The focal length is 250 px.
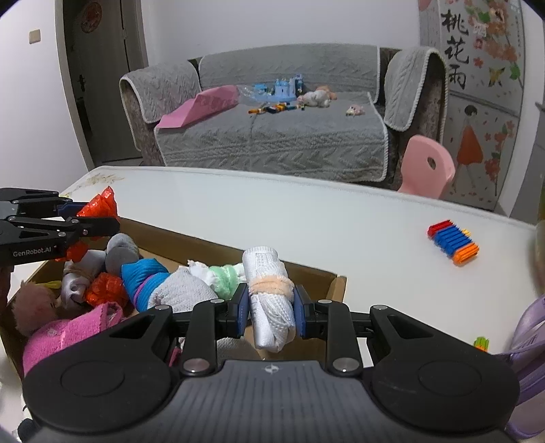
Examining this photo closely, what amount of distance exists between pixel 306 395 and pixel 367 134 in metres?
0.989

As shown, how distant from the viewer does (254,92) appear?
4.098 ft

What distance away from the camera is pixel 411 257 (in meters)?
0.262

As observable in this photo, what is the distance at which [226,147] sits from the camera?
43.54 inches

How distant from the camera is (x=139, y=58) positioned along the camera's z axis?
4.912 ft

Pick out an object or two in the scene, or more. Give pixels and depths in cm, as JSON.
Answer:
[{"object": "blue cloth roll", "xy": [143, 276], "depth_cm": 20.1}, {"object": "white cloth roll", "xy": [269, 300], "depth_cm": 12.5}, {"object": "pink fuzzy cloth", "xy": [68, 334], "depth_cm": 13.3}]

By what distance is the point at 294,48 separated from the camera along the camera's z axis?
1214 mm

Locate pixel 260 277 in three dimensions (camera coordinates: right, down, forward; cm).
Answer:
(-0.5, 2.4, 13.5)

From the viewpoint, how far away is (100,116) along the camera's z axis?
1.871 m

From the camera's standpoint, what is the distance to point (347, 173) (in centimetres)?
99.2

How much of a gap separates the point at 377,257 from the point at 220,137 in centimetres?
100.0

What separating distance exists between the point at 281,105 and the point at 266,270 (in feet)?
3.931

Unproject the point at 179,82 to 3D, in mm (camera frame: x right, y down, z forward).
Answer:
(-560, -920, 1294)

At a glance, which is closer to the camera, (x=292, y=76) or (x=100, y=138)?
(x=292, y=76)

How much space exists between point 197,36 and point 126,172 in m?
1.551

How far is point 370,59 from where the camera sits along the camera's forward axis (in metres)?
1.085

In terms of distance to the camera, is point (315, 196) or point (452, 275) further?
point (315, 196)

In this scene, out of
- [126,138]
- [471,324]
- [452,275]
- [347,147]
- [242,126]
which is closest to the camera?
[471,324]
